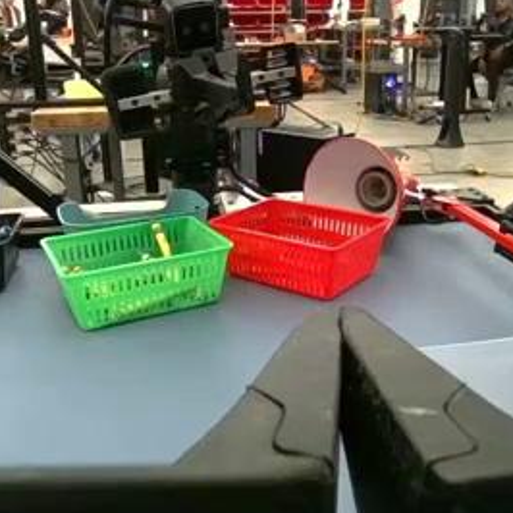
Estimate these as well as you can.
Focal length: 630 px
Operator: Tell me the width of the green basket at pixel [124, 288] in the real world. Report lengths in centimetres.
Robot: 13.8 cm
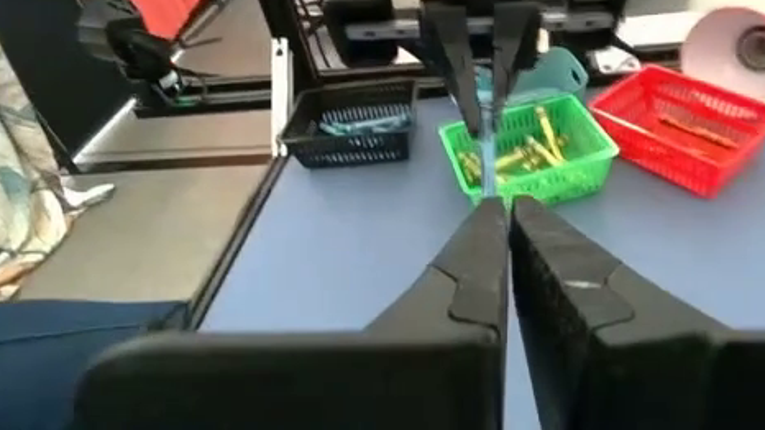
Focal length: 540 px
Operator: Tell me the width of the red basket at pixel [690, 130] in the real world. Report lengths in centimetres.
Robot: 15.5 cm
